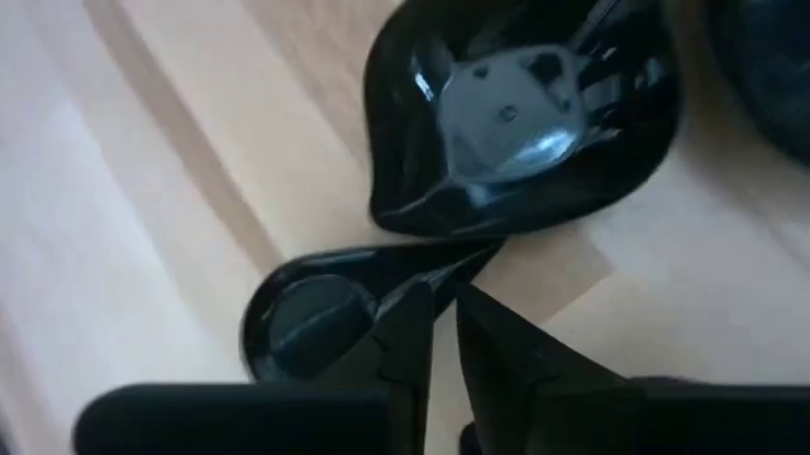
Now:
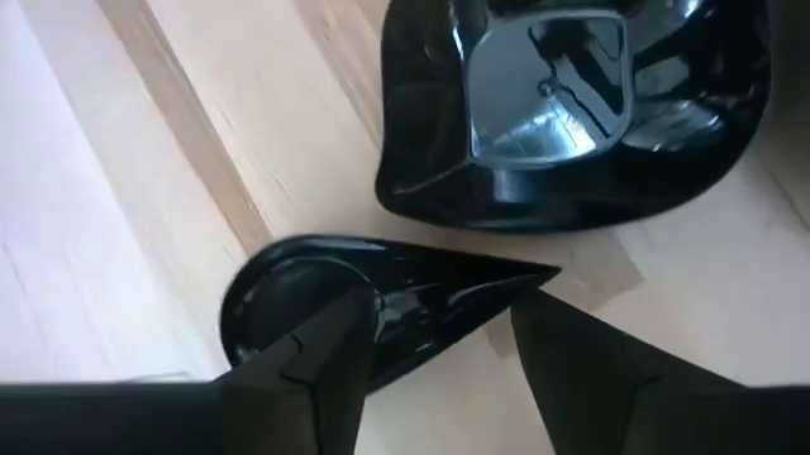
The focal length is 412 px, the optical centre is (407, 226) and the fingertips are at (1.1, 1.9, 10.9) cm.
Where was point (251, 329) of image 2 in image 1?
[270, 343]
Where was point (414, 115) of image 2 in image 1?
[396, 150]
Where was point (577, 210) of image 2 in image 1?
[546, 210]
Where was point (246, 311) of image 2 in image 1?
[265, 329]
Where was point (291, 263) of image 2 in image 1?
[296, 286]
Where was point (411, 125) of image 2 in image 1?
[395, 158]
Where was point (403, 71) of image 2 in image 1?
[381, 114]
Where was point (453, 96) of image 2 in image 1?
[425, 131]
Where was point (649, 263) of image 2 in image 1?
[617, 252]
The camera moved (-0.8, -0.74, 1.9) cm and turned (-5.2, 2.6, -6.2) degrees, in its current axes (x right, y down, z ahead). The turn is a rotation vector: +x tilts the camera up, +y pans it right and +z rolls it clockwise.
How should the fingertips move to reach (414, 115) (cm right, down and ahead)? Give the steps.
Same point in image 1: (396, 150)
Lens distortion: small
Corrected for the turn = (396, 150) rotated by (5.2, -2.6, 6.2) degrees = (387, 109)
Parallax in x = 387 - 414 = -27 px
Pixels from centre = 387 - 407 = -20 px
Depth = (focal length · move right - pixels from centre · move ahead) / parallax = (412 · (-0.8) - (-20) · 1.9) / (-27) = (-329.6 - (-38)) / (-27) = -291.6 / (-27) = 10.8 cm
Right of the camera = (x - centre x) · depth / focal length = (414 - 407) · 10.8 / 412 = 0.2 cm
Down from the camera = (y - centre y) · depth / focal length = (115 - 226) · 10.8 / 412 = -2.9 cm
Offset = (right, down, depth) - fingertips = (0.2, -2.9, 10.8) - (1.1, 1.9, 10.9) = (-0.9, -4.8, -0.1) cm
If I closed now, would that point be between the fingertips? no
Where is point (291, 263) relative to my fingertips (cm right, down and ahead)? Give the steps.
Same point in image 1: (296, 286)
Lens distortion: small
Corrected for the turn = (296, 286) rotated by (5.2, -2.6, 6.2) degrees = (273, 235)
Parallax in y = 235 - 263 = -28 px
Pixels from centre = 235 - 226 = 9 px
Depth = (focal length · move down - pixels from centre · move ahead) / parallax = (412 · (-0.74) - 9 · 1.9) / (-28) = (-304.88 - 17.1) / (-28) = -321.98 / (-28) = 11.5 cm
Right of the camera = (x - centre x) · depth / focal length = (291 - 407) · 11.5 / 412 = -3.2 cm
Down from the camera = (y - centre y) · depth / focal length = (263 - 226) · 11.5 / 412 = 1.0 cm
Offset = (right, down, depth) - fingertips = (-3.2, 1.0, 11.5) - (1.1, 1.9, 10.9) = (-4.3, -0.9, 0.6) cm
If I closed now, would that point be between the fingertips? maybe
